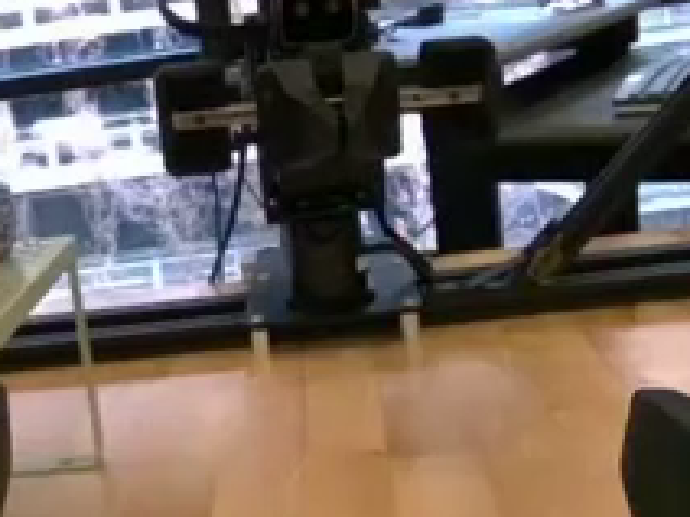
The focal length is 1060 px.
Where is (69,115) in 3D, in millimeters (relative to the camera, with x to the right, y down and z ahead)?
(-908, -471, 3380)

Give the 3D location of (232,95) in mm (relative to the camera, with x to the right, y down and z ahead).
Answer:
(-65, -92, 595)

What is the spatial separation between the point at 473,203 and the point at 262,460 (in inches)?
25.37

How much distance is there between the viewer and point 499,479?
54.9 cm

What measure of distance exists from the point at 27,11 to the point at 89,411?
291.1 cm

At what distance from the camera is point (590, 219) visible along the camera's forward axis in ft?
2.546

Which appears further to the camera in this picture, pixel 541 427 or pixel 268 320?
pixel 268 320

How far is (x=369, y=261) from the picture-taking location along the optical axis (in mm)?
814

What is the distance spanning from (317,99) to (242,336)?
0.260m

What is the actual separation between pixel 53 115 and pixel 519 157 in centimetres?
252.7

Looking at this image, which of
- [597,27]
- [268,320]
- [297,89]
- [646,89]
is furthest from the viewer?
[597,27]

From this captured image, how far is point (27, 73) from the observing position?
11.001ft

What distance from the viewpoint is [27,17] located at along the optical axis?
130.48 inches

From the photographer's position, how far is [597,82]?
1318 mm

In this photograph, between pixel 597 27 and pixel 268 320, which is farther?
pixel 597 27

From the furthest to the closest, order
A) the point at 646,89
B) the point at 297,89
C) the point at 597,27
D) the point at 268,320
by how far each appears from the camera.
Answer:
the point at 597,27 > the point at 646,89 > the point at 268,320 > the point at 297,89

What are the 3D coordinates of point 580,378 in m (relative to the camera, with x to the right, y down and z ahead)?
(0.141, 0.073, 0.665)

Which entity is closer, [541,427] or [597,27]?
[541,427]

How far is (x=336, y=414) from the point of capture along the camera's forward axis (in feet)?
2.125

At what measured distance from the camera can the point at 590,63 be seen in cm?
145.5

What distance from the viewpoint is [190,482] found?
1.893ft

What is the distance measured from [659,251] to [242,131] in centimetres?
37.8

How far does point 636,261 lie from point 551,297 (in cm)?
8.6
